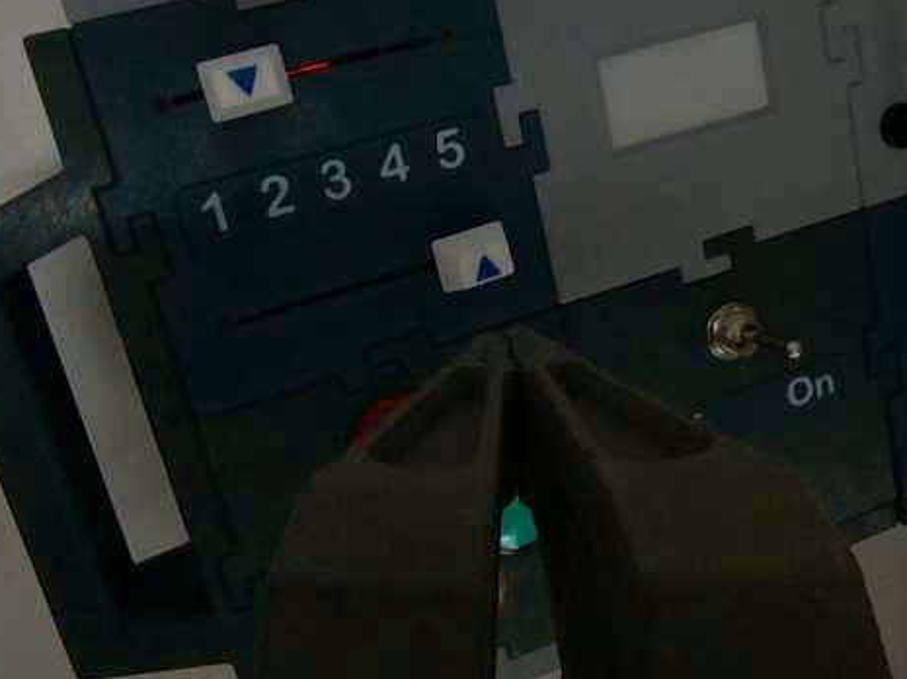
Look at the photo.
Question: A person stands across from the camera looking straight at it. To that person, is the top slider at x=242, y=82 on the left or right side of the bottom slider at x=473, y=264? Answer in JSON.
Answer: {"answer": "right"}

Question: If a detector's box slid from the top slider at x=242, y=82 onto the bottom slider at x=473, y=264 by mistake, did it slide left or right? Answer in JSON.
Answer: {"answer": "right"}

